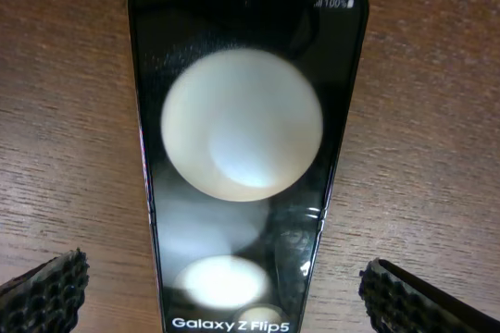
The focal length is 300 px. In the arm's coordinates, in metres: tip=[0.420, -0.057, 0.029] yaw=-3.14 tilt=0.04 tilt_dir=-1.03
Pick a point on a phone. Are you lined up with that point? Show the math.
Phone: pixel (237, 225)
Where the gripper would land: (230, 220)
Offset right in the picture ≈ 0.003 m
Offset up in the picture ≈ -0.002 m
Picture right, in the arm's axes = (cos(yaw), sin(yaw)) = (cos(-3.14), sin(-3.14)) = (-1.000, -0.002)
Picture up, in the arm's axes = (-sin(yaw), cos(yaw)) = (0.002, -1.000)
Move = offset right · picture right + offset up · picture up = 0.003 · (-1.000, -0.002) + (-0.002) · (0.002, -1.000) = (-0.003, 0.002) m
Goal = tip + move = (0.420, -0.057) + (-0.003, 0.002) = (0.417, -0.055) m
Distance to move = √((-0.003)² + 0.002²) = 0.004 m
Lined up (within 0.02 m)? 0.004 < 0.02, so yes
